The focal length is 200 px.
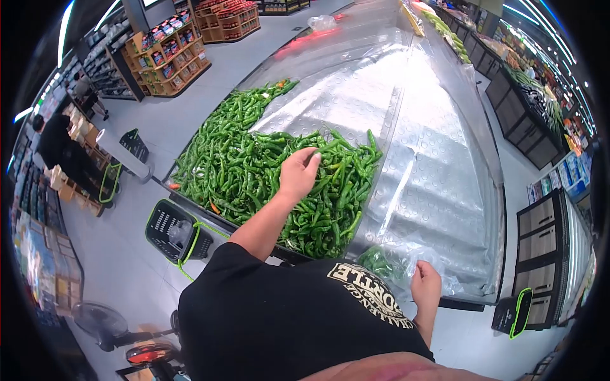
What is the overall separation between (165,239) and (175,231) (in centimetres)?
15.6

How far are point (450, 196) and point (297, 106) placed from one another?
58.5 cm

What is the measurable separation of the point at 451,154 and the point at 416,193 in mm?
190

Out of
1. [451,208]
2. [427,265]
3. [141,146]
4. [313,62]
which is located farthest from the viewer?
[141,146]

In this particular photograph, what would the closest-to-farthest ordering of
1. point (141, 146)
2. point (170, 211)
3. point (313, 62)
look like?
point (313, 62) < point (170, 211) < point (141, 146)

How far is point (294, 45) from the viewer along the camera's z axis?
39.24 inches

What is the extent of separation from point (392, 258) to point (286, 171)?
1.176 ft

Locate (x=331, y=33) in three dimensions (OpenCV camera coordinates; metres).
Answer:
(0.145, -0.906, 0.878)

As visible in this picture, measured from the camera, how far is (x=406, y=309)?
495mm

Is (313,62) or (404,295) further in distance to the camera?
(313,62)

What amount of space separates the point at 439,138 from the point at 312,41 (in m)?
0.911

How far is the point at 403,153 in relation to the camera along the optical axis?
543mm

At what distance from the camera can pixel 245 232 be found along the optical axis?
0.413 m

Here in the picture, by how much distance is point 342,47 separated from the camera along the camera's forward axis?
2.225ft

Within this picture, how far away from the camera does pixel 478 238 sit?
0.494m

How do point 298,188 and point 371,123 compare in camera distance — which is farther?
point 371,123

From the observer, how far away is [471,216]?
1.649 feet

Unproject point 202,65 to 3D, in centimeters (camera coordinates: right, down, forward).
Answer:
(-171.4, -201.3, 240.1)

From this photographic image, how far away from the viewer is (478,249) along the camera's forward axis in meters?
0.495

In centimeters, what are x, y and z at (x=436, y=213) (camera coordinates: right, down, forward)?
(42.1, 8.1, 53.3)

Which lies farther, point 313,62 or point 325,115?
point 313,62

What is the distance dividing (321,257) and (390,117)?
0.479 meters

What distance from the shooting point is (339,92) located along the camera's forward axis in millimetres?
566
